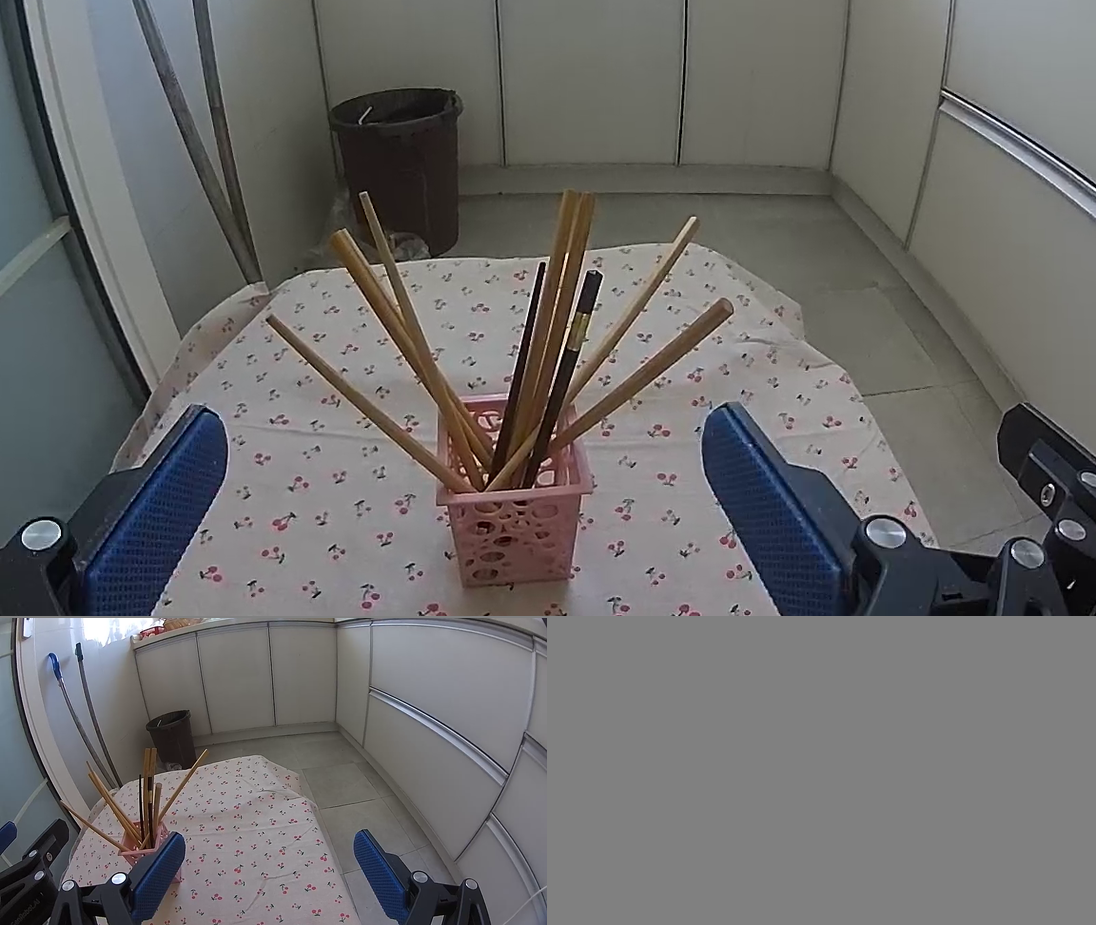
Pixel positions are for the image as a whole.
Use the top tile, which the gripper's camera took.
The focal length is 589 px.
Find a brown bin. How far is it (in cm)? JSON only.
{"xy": [400, 169], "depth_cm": 105.7}
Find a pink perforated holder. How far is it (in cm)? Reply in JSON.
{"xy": [516, 507], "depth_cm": 27.3}
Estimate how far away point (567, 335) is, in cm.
29.9
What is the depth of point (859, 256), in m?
1.06
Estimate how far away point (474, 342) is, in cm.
52.0
